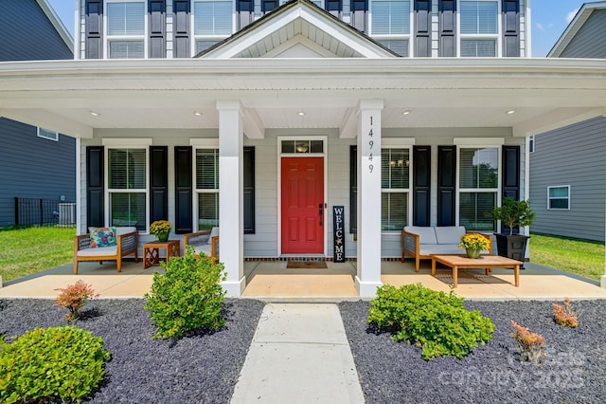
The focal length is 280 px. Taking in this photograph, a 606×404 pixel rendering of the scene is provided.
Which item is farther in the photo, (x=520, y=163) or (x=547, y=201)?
(x=547, y=201)

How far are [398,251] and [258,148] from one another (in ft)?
11.2

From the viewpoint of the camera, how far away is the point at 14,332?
2.66 meters

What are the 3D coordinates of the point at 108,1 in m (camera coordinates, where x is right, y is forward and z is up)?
(-3.88, 5.63, 3.99)

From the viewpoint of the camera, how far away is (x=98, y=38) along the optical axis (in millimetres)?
5625

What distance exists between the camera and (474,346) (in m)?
2.25

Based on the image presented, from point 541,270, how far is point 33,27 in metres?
16.3

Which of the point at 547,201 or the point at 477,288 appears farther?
the point at 547,201

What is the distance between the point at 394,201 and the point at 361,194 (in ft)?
7.63

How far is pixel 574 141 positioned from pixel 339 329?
1049cm

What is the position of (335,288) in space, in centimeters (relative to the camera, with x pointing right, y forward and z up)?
(44, 380, -117)

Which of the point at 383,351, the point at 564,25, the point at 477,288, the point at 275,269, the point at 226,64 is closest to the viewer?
the point at 383,351

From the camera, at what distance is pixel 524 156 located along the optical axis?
5.52 metres

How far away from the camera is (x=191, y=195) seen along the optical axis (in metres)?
5.58

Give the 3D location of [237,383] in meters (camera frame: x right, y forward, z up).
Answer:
(-0.46, 1.98, -1.27)

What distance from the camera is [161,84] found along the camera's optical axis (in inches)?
130

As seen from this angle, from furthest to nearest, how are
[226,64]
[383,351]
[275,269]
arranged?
[275,269] > [226,64] > [383,351]

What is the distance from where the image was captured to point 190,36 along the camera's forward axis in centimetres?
560

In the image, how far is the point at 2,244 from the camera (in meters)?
7.00

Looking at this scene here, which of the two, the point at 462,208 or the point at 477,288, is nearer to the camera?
the point at 477,288

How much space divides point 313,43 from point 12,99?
3.99 m

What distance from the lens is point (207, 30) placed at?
5613 millimetres

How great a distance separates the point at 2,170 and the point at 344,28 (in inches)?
459
